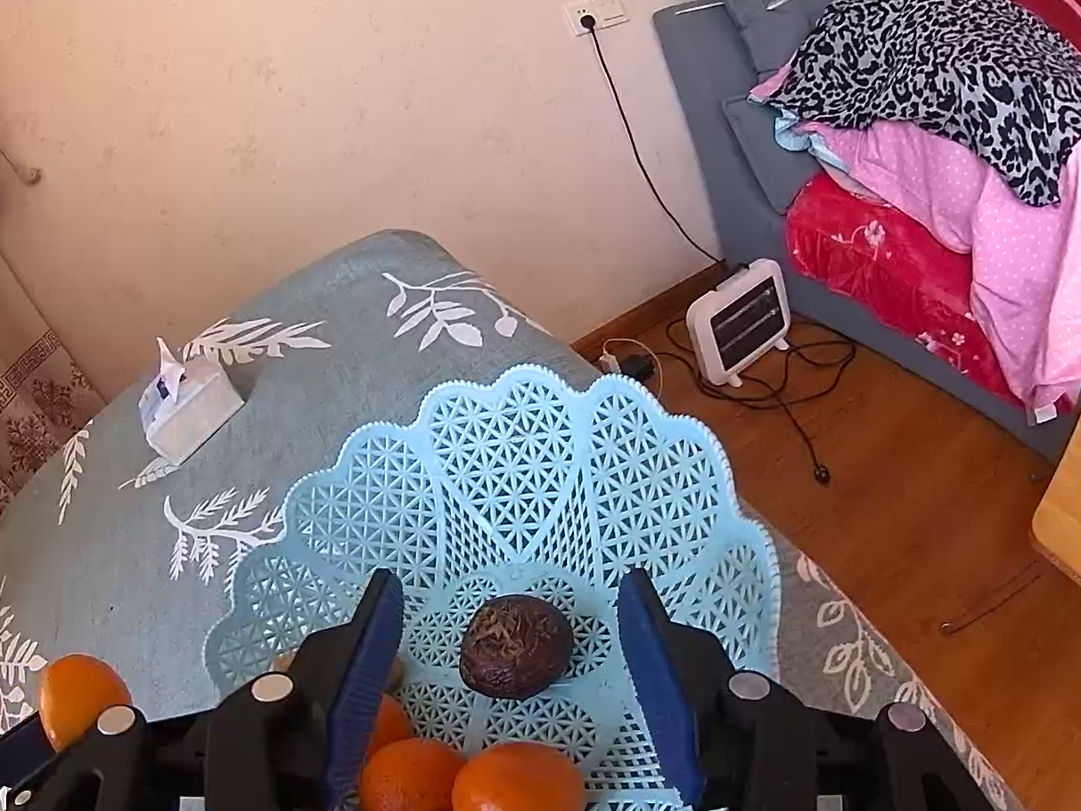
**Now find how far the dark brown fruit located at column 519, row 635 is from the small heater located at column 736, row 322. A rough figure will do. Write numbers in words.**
one hundred twenty-six centimetres

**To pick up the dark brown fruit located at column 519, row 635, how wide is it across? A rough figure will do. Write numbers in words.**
four centimetres

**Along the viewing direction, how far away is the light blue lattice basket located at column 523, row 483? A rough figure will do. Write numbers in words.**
twenty-three centimetres

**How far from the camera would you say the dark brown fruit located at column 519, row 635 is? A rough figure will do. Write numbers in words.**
seventeen centimetres

